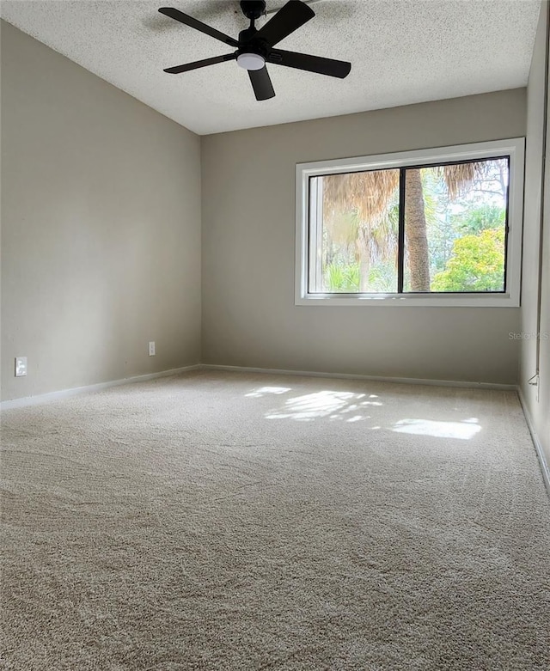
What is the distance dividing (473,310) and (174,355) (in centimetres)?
276

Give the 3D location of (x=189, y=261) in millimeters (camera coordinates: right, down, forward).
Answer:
(-872, -753, 4605)

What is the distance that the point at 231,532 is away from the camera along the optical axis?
4.26 ft

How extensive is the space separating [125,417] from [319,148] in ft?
9.95

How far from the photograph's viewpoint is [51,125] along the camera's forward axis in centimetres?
309

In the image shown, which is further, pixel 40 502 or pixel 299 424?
pixel 299 424

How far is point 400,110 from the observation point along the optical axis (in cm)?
392

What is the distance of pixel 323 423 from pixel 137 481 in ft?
3.86

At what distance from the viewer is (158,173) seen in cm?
412

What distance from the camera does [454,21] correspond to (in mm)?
2729

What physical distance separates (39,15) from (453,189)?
3.26 m

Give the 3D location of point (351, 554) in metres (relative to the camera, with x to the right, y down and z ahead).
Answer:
(0.20, 0.58, 1.19)

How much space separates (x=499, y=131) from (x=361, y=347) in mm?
2087

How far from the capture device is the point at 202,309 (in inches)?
189

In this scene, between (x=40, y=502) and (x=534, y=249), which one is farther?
(x=534, y=249)

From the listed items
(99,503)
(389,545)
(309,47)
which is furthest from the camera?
(309,47)

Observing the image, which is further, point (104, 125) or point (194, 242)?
point (194, 242)

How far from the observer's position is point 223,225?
4668 mm

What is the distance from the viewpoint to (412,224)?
13.3ft

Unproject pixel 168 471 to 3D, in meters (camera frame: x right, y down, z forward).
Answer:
(-0.42, 0.53, 1.77)

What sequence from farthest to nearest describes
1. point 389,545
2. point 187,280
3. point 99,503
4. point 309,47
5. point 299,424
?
point 187,280 → point 309,47 → point 299,424 → point 99,503 → point 389,545

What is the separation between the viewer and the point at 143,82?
353cm

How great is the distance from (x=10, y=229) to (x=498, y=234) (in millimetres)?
3646
